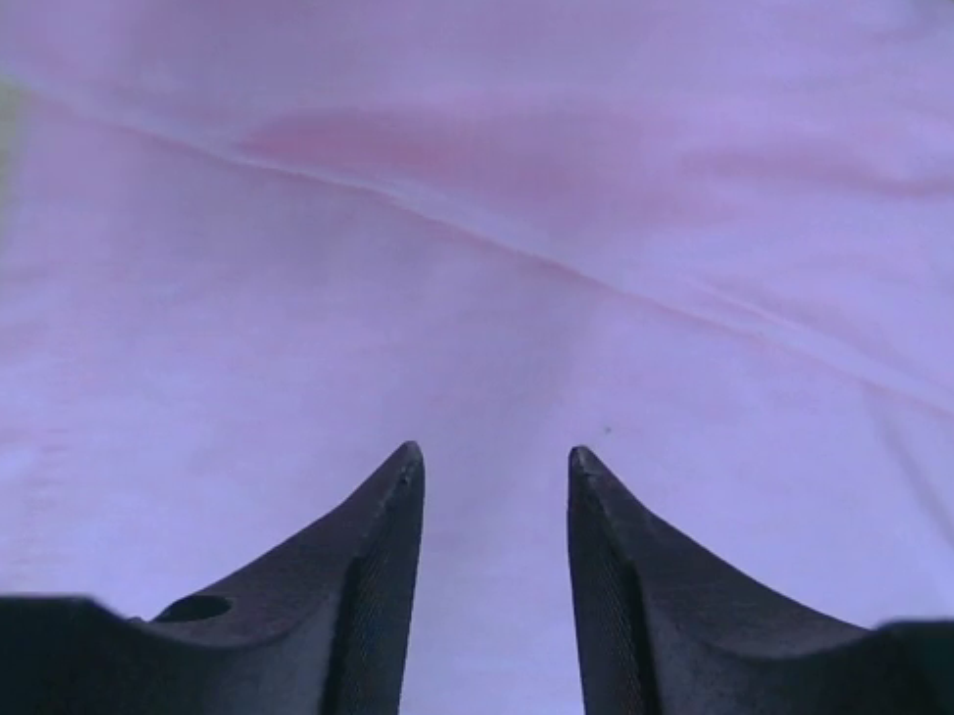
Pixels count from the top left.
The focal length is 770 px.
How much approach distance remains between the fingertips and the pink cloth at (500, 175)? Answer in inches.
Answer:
Something like 2.7 inches.
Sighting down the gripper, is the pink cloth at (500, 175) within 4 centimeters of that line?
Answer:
Yes.
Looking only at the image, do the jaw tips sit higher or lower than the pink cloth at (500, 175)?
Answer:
The jaw tips are lower in the image.
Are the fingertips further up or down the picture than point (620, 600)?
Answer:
In the picture, the fingertips appear further up.
